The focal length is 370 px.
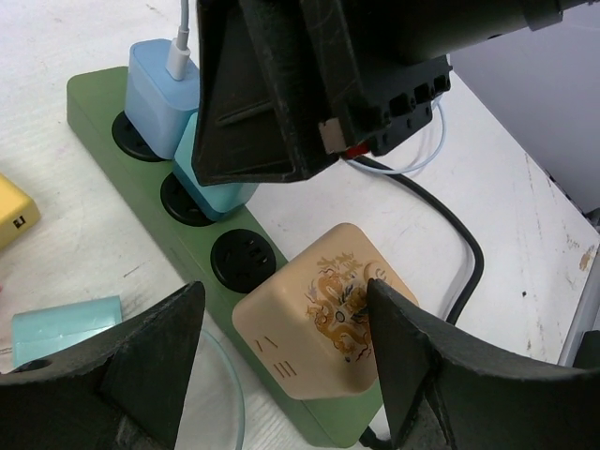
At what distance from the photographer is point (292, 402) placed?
19.2cm

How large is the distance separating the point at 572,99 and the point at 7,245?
0.530 metres

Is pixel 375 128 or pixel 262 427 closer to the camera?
pixel 375 128

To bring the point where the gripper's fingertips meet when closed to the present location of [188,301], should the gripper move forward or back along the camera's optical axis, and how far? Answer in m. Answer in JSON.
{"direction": "back", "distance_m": 0.020}

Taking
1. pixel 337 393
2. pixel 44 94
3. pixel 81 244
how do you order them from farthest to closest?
pixel 44 94
pixel 81 244
pixel 337 393

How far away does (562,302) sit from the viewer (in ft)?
1.127

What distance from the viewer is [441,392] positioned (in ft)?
0.240

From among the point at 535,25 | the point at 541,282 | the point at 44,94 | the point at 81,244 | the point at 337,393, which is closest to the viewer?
the point at 535,25

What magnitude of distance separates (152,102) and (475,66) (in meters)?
0.423

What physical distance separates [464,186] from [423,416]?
30.4cm

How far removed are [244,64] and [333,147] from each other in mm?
48

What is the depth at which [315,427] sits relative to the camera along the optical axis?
18.7cm

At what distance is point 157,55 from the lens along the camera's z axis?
171mm

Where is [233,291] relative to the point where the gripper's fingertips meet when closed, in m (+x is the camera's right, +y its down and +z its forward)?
(-0.029, 0.008, 0.040)

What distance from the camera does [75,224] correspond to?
0.201 meters

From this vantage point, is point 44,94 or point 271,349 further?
point 44,94

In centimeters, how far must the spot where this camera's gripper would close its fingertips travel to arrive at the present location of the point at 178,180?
9.0

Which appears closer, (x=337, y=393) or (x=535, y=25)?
(x=535, y=25)

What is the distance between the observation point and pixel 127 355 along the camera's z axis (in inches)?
3.25

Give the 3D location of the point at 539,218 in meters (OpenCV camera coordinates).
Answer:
(0.244, -0.010, 0.378)

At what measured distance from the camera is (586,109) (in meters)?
0.406

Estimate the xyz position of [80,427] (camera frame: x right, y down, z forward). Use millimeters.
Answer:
(-41, 36, 65)

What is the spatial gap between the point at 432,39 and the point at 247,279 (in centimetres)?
13.8

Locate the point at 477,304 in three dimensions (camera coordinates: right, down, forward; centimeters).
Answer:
(14.1, 6.3, 29.8)

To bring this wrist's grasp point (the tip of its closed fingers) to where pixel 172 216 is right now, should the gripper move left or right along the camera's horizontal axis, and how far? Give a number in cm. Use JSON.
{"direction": "left", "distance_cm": 6.1}

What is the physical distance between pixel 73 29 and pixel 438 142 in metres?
0.311

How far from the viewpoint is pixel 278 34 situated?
10.0 centimetres
